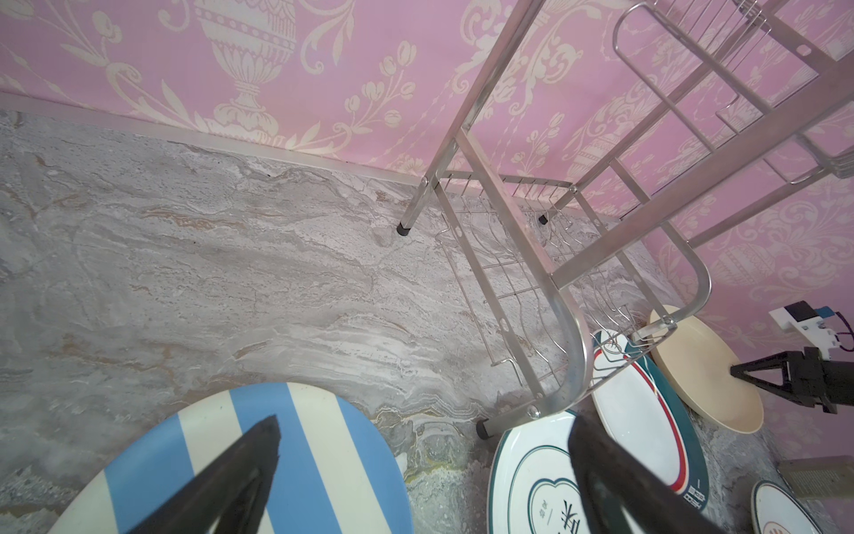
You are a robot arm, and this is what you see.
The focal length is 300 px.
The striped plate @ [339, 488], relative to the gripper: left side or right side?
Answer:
From the hand's current position, the striped plate @ [339, 488] is to the left.
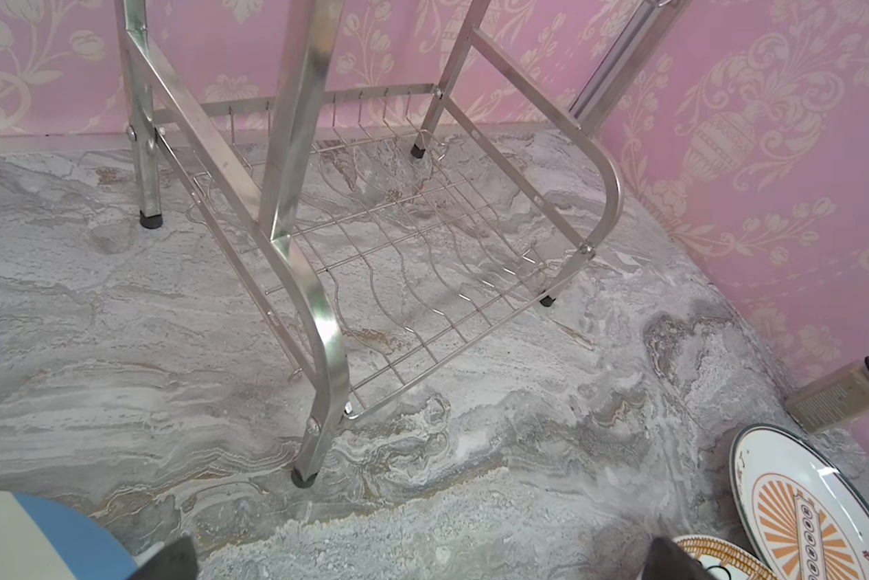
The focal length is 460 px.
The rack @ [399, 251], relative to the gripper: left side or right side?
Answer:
From the hand's current position, the rack @ [399, 251] is to the left.
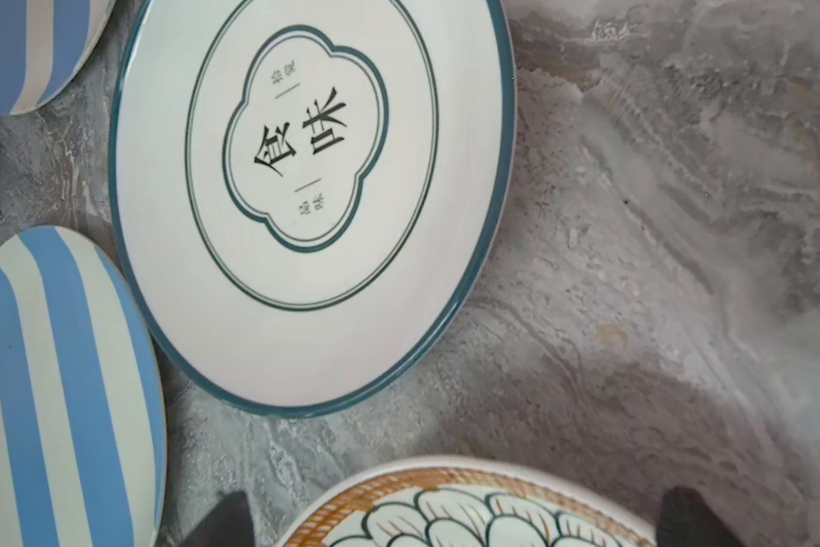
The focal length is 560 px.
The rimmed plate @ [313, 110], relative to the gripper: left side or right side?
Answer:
From the hand's current position, the rimmed plate @ [313, 110] is to the left.
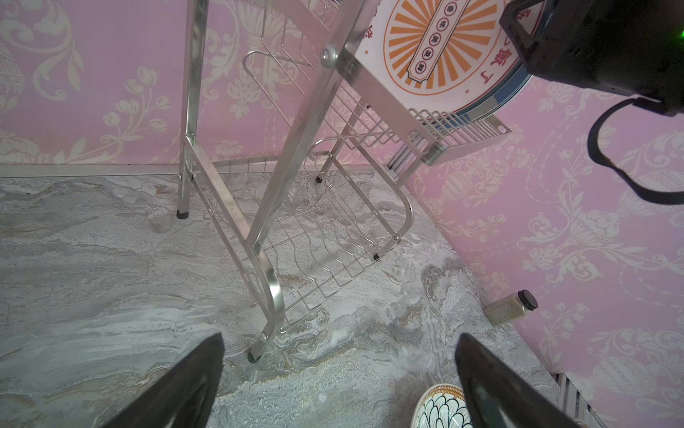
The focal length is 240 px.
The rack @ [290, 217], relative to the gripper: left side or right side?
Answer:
From the hand's current position, the rack is to the left.
